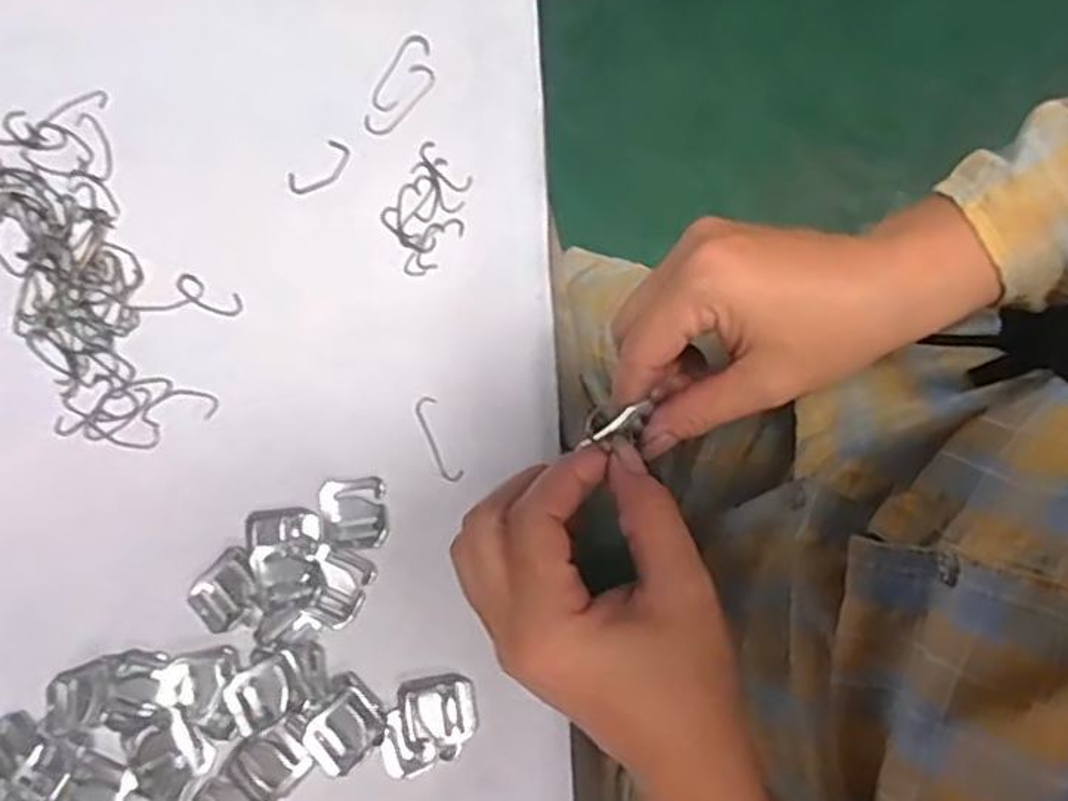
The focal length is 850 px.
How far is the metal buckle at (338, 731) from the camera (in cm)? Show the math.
Endpoints: (373, 695), (310, 757)
True size: about 4.1 cm
Apparent size = sqrt((373 - 310)^2 + (757 - 695)^2) = 88 px
Depth = focal length * true size / apparent size = 850 * 4.1 / 88 = 39.6 cm
